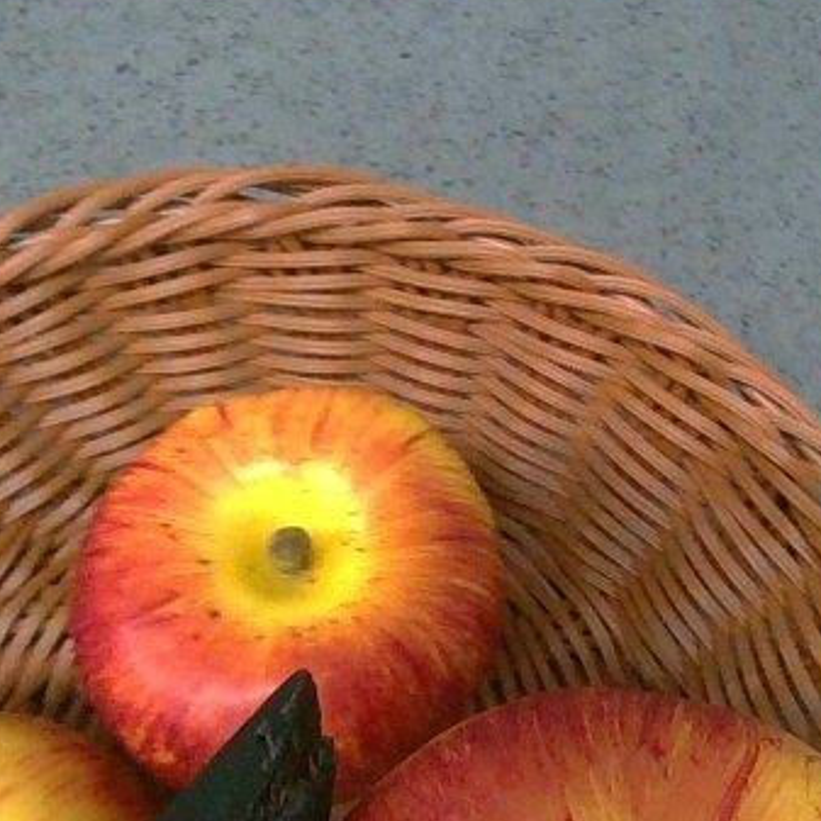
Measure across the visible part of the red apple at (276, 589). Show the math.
Physical size ~ 6.6 cm
Edges: (76, 578), (502, 603)
Size in the image = sqrt((502 - 76)**2 + (603 - 578)**2) = 427 px
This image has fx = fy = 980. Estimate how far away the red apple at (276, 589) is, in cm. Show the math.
Depth = focal length * physical size / size in the image = 980 * 6.6 / 427 = 15.1 cm
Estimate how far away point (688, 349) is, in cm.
18.7
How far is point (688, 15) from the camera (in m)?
0.32
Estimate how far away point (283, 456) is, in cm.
15.3
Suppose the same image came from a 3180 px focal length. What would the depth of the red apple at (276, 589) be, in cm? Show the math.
Depth = focal length * physical size / size in the image = 3180 * 6.6 / 427 = 49.2 cm
